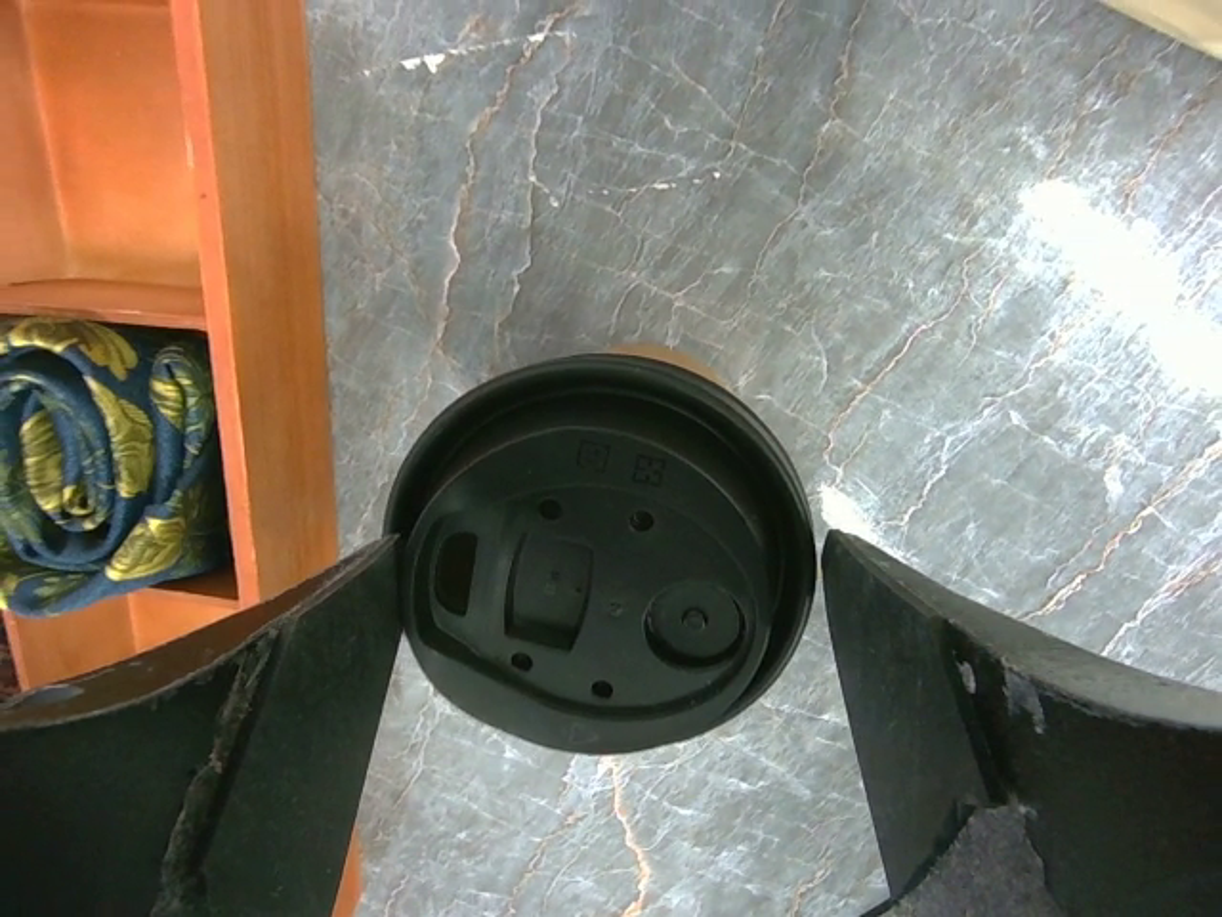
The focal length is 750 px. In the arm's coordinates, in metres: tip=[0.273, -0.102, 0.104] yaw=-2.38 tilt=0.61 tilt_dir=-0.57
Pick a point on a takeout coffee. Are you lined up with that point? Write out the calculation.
Takeout coffee: at (596, 631)
Where the gripper would land if lowered vertically: (613, 555)
Error right in the picture ≈ 0.000 m
Error up in the picture ≈ -0.009 m
Picture right, in the arm's axes = (cos(yaw), sin(yaw)) = (cos(-2.38), sin(-2.38)) = (-0.724, -0.690)
Picture up, in the arm's axes = (-sin(yaw), cos(yaw)) = (0.690, -0.724)
Move = error right × picture right + error up × picture up = 0.000 × (-0.724, -0.690) + (-0.009) × (0.690, -0.724) = (-0.006, 0.007) m
Goal = tip + move = (0.273, -0.102) + (-0.006, 0.007) = (0.267, -0.095) m
Distance to move = √((-0.006)² + 0.007²) = 0.009 m
Lined up (within 0.02 m)? 0.009 < 0.02, so yes
